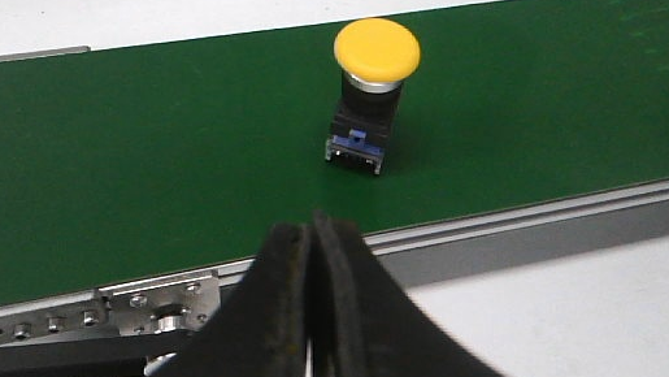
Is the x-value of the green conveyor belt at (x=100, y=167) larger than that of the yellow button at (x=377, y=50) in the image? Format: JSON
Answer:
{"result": "no"}
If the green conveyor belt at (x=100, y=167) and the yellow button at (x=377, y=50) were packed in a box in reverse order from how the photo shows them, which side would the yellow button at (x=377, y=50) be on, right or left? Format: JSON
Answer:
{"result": "left"}
